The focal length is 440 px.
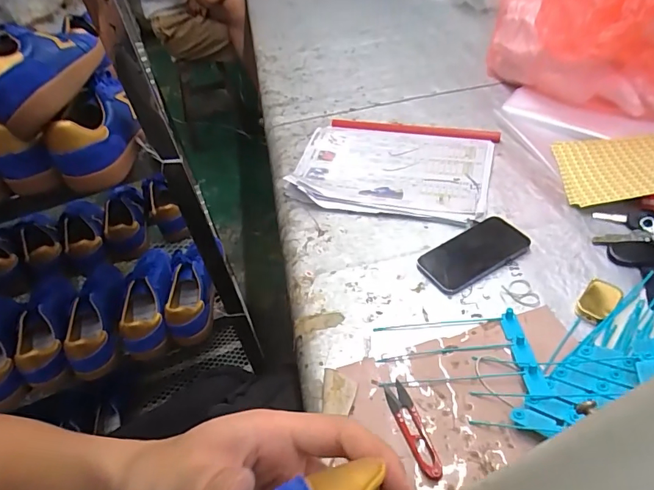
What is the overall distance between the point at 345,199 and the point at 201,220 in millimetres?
227

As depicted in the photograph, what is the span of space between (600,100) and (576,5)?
20.9 cm

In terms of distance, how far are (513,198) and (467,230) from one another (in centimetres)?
10.7

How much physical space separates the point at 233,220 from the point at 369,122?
119.4cm

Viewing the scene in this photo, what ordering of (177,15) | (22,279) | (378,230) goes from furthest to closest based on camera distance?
(177,15) > (22,279) > (378,230)

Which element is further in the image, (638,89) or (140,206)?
(140,206)

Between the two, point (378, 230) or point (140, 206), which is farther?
point (140, 206)

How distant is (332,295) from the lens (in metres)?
0.58

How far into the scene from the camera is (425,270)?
0.59 meters

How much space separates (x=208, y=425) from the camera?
22.2 cm

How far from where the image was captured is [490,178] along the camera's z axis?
2.317ft

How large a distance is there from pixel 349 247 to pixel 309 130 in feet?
1.10

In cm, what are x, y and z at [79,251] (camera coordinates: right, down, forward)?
(-52.3, 1.4, 93.0)

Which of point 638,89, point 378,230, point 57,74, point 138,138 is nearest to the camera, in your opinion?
point 57,74

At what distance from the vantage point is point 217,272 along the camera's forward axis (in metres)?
0.74

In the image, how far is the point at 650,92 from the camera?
28.77 inches

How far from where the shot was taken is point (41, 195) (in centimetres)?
55.4

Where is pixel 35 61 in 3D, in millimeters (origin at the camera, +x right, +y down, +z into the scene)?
(-310, -195, 467)

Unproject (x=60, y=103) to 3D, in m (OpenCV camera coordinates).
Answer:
(-0.291, -0.154, 0.480)

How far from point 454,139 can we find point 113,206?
2.467 feet

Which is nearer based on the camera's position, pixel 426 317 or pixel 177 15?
pixel 426 317

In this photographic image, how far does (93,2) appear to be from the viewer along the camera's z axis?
45.4 cm

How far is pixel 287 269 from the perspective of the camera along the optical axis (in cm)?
62.9
